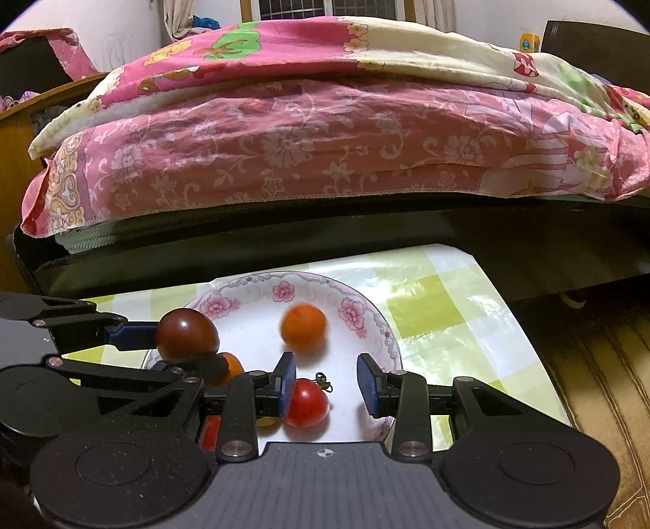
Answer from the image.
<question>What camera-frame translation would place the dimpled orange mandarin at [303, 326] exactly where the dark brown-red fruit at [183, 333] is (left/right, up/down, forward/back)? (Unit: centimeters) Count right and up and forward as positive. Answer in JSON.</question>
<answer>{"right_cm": -7, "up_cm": 0, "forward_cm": -4}</answer>
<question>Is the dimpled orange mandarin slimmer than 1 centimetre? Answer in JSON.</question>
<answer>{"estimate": false}</answer>
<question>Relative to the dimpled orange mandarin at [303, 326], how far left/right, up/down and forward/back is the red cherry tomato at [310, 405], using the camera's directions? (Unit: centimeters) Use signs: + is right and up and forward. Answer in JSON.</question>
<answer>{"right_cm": 1, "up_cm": -4, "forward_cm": -4}</answer>
